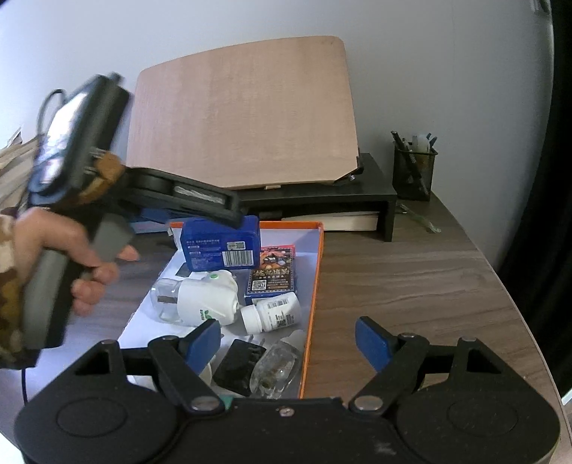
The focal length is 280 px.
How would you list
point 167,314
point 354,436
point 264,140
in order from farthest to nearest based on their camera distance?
point 264,140 → point 167,314 → point 354,436

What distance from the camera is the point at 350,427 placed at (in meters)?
0.05

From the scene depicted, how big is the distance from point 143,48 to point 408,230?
0.63m

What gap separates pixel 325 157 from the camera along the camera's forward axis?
0.39 metres

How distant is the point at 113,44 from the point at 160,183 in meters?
0.56

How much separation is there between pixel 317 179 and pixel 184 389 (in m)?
0.34

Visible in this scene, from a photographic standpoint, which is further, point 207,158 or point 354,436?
point 207,158

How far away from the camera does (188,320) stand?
0.27 metres

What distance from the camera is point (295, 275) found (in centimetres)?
31.5

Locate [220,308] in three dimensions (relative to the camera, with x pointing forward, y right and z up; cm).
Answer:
(25.9, -6.4, -7.3)

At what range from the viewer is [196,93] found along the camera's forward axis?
41.7cm

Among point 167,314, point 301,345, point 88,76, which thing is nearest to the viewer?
point 301,345

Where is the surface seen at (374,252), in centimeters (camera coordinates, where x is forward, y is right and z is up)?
(37.3, 12.1, -2.8)

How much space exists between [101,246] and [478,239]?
790 millimetres

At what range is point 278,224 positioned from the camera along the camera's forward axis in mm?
368

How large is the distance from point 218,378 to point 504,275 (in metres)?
0.78

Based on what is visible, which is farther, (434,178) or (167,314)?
(434,178)

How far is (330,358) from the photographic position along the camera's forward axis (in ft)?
0.79

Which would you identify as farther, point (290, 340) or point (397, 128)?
point (397, 128)

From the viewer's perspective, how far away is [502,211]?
22.56 inches

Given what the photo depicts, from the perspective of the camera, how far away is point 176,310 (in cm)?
26.9

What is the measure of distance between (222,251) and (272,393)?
167 millimetres

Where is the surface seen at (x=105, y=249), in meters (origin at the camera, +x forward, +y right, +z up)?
(0.158, -0.120, -0.010)
